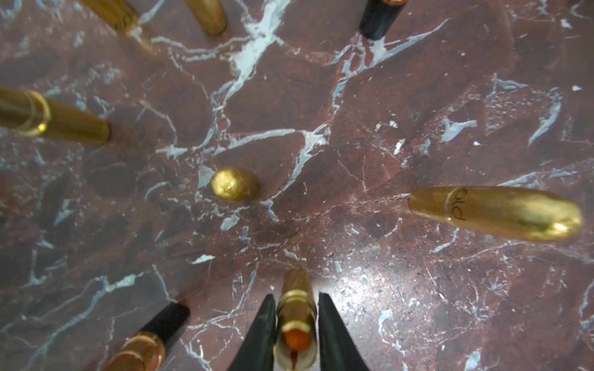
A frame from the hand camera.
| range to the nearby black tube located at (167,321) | 11.6 cm |
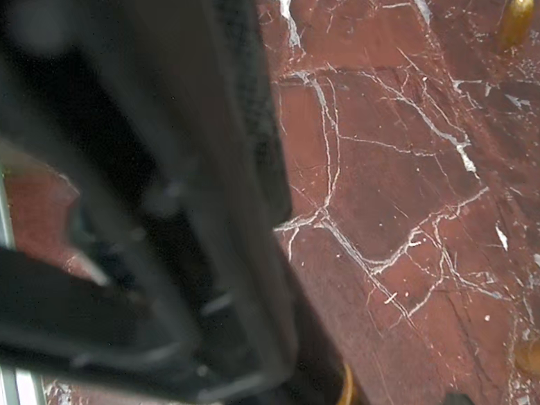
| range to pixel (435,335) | 27.8 cm |
